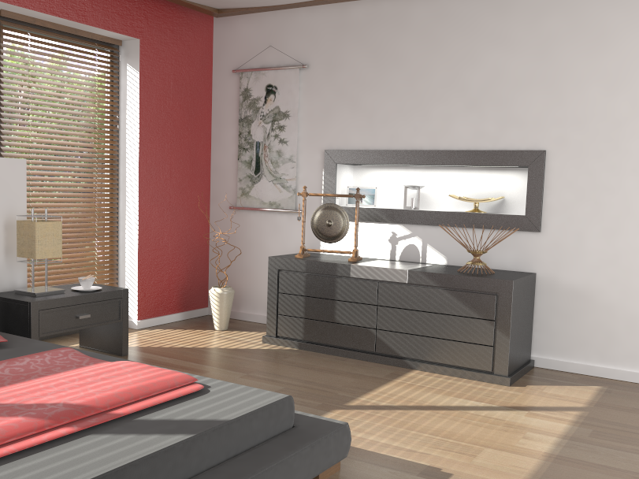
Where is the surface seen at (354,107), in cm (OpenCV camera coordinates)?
(25, -95, 505)

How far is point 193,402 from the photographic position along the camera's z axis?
97.6 inches

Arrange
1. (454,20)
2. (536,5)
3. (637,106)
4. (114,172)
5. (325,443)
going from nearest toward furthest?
(325,443)
(637,106)
(536,5)
(454,20)
(114,172)

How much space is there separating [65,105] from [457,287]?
113 inches

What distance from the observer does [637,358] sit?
4.13 metres

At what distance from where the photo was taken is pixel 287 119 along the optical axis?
5.34 m

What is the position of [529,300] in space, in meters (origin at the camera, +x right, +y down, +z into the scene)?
(1.29, 0.38, 4.28)

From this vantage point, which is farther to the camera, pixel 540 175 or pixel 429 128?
pixel 429 128

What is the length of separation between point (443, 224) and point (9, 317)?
2744 mm

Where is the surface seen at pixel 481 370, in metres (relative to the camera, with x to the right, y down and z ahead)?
(0.95, 0.77, 4.08)

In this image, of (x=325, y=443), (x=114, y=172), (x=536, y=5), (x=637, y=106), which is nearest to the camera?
(x=325, y=443)

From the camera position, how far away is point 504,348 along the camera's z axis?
13.1ft

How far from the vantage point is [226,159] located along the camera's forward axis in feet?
18.6

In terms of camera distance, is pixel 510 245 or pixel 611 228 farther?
pixel 510 245

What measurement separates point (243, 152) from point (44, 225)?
1958 millimetres

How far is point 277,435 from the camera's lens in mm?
2542

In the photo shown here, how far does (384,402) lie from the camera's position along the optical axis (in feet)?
11.7

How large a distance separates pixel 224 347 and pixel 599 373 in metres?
2.39

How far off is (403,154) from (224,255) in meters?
1.79

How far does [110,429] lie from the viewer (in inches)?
85.9

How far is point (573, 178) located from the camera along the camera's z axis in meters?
4.29

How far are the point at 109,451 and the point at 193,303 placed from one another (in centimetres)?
372

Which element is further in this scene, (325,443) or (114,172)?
(114,172)
